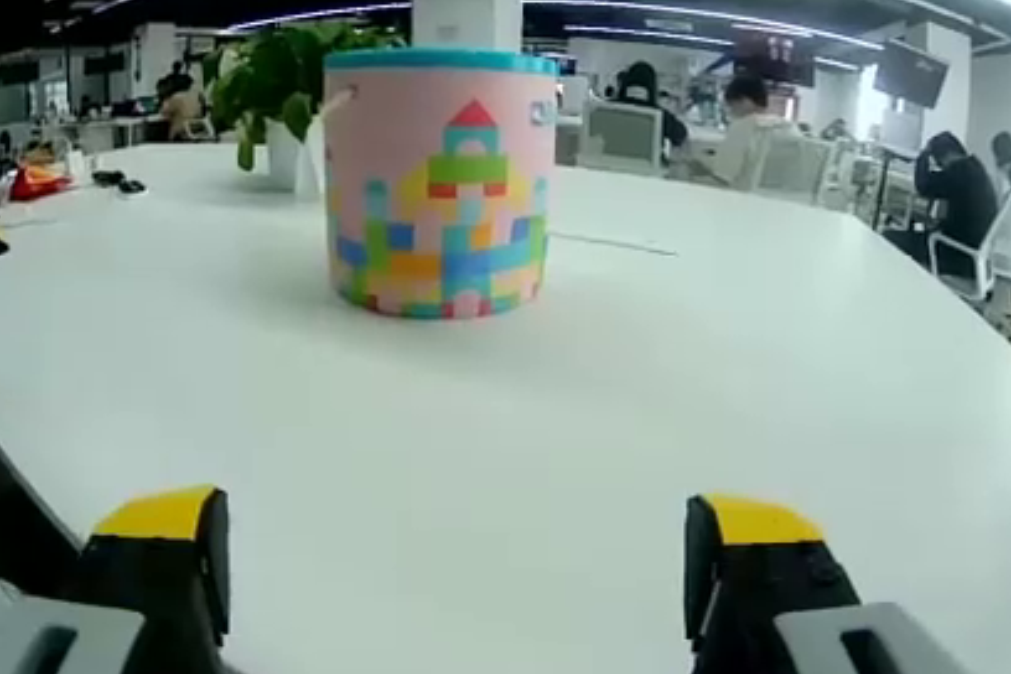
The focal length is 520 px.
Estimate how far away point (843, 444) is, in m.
0.231
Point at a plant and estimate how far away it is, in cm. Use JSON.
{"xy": [278, 80], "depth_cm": 72.7}
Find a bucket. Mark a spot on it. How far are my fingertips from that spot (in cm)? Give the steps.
Where the fingertips would meet: at (481, 478), depth ≈ 12.8 cm
Bucket: at (437, 132), depth ≈ 35.0 cm
Ahead = object depth - fingertip depth = 35.0 - 12.8 = 22.2 cm
Right of the fingertips ≈ -1.2 cm
Down from the fingertips ≈ -14.7 cm
Total distance = sqrt(ahead^2 + right^2 + down^2) = sqrt(22.2^2 + (-1.2)^2 + (-14.7)^2) = 26.7 cm
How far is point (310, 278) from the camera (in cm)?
47.5
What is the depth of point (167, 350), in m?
0.334
